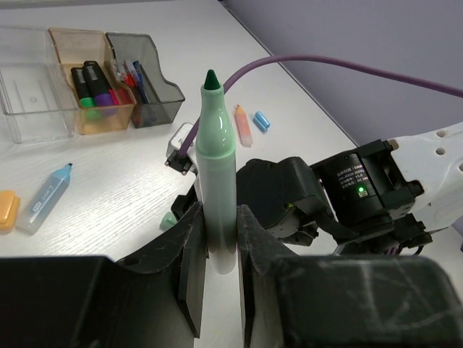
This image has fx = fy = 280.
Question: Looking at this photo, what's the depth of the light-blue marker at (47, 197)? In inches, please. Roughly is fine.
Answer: 14 in.

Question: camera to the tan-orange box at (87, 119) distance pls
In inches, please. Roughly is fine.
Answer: The tan-orange box at (87, 119) sits about 16 in away.

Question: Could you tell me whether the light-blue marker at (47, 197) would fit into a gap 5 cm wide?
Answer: Yes.

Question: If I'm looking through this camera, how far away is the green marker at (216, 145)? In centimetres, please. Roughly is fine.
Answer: Depth: 9 cm.

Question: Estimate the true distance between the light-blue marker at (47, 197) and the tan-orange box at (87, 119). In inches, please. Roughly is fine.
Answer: Roughly 5 in in a straight line.

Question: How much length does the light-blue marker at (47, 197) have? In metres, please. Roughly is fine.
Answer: Best guess, 0.10 m.

